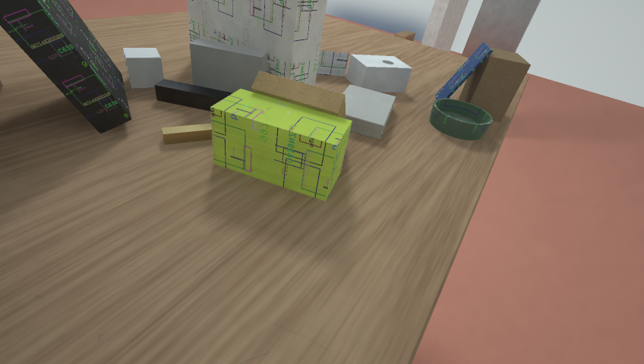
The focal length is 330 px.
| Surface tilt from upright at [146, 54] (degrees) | 89° |
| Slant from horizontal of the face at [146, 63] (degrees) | 90° |
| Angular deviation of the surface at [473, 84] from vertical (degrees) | 1° |
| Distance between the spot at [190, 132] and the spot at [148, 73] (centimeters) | 14.0 centimetres |
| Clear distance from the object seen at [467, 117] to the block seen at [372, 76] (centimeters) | 7.9 centimetres |
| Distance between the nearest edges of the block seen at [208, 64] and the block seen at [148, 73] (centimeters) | 4.4 centimetres |
